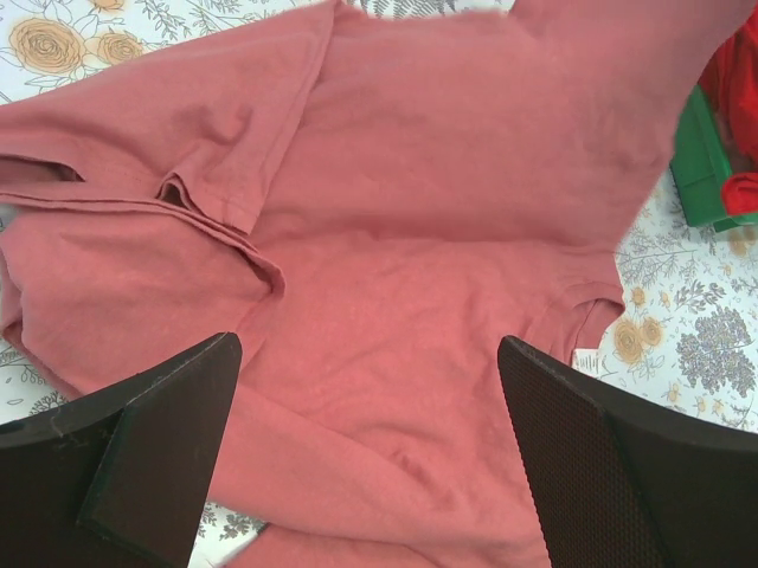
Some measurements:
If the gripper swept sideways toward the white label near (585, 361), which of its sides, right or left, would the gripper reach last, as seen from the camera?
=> right
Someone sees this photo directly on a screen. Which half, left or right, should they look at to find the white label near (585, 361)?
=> right
